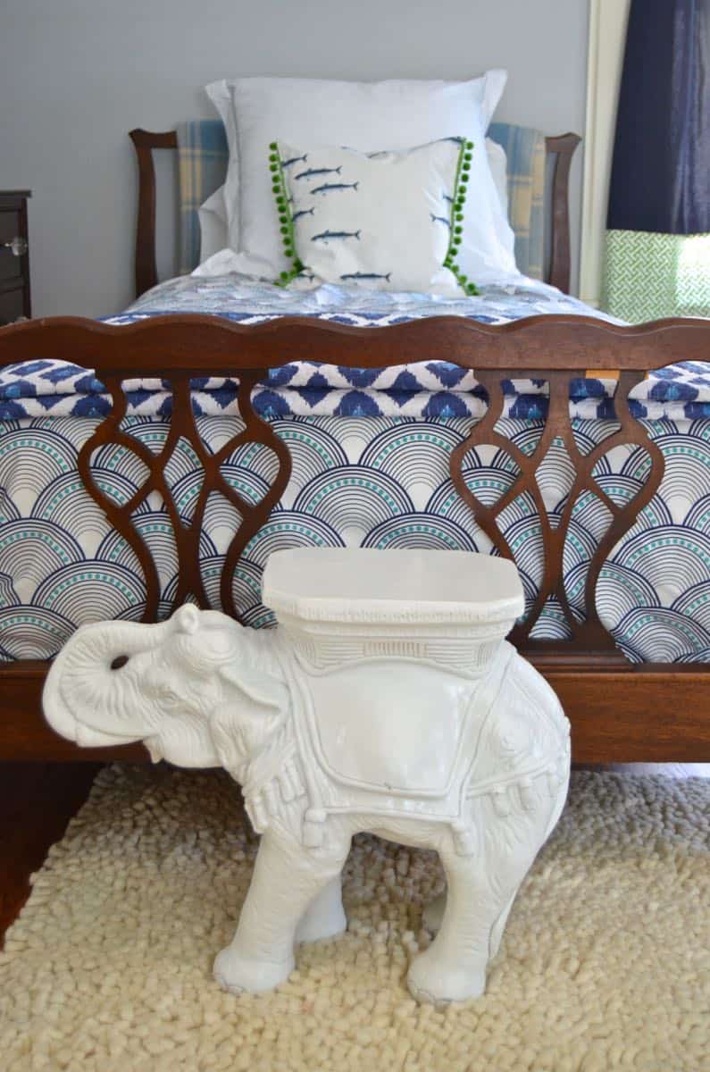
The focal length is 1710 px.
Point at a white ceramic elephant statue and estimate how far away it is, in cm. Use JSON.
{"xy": [340, 766], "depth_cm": 203.2}
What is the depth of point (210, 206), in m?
3.751
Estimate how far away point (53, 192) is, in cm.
397.5
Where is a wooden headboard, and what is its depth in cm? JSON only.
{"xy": [169, 140], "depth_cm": 386.9}
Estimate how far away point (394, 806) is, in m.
2.034
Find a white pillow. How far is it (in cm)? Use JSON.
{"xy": [219, 204], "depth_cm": 374.2}
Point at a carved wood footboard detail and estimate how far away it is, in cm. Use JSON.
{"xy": [580, 484], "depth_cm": 219.1}
